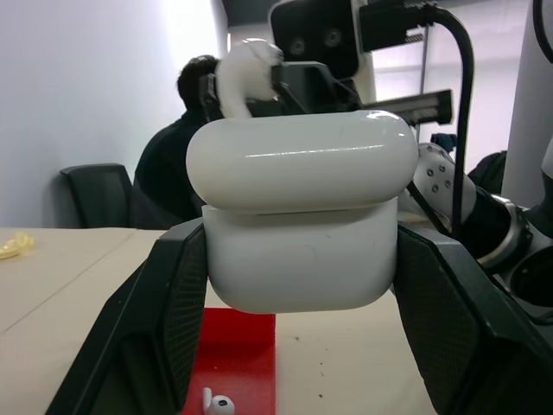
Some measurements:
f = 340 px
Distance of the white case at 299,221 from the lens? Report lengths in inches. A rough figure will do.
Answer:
3 in, roughly.
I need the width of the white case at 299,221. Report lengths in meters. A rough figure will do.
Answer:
0.05 m, roughly.
